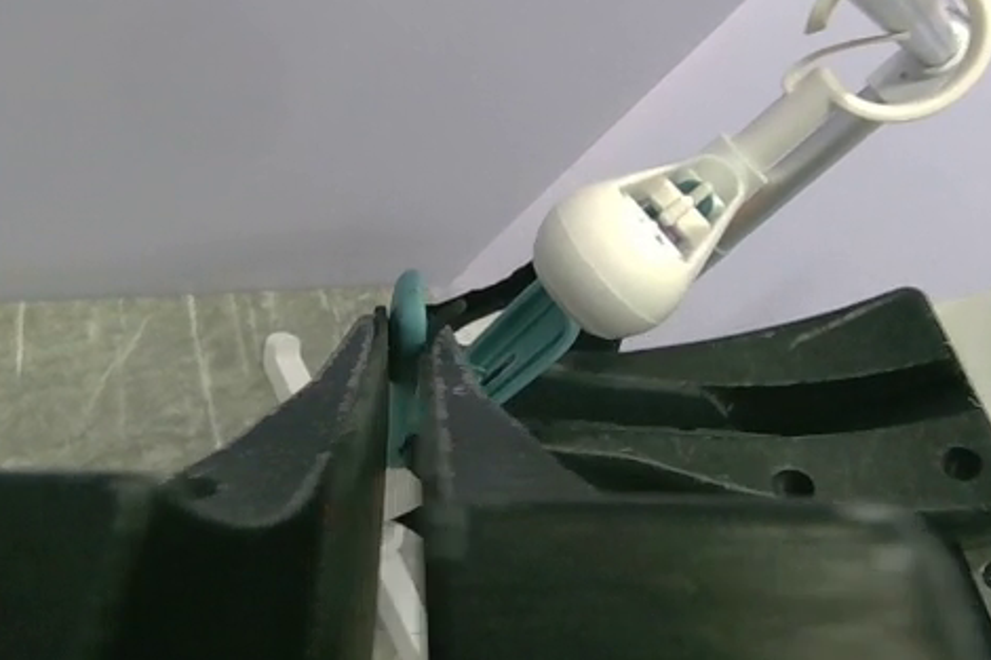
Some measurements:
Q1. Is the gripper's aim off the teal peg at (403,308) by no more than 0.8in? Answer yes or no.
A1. Yes

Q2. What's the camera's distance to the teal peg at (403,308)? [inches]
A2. 5.6in

